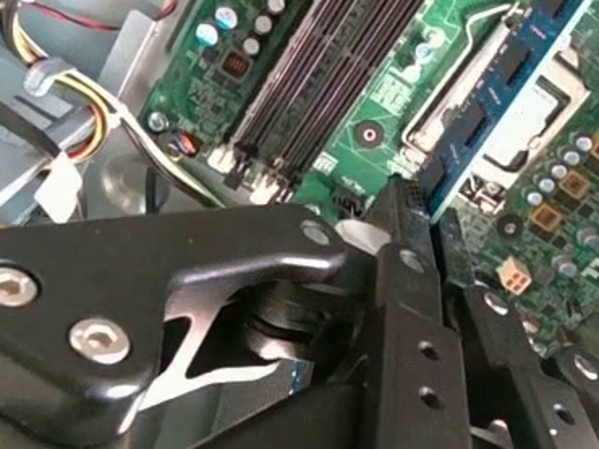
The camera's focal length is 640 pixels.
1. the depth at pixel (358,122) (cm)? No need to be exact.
About 26 cm from the camera.
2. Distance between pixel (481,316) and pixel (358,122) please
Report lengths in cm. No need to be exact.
15 cm
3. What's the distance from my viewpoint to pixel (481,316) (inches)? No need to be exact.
It's 5 in away.
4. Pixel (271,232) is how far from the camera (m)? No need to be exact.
0.11 m, roughly.
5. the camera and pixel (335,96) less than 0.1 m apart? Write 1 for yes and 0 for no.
0
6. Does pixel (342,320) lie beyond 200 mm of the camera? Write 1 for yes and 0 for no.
0
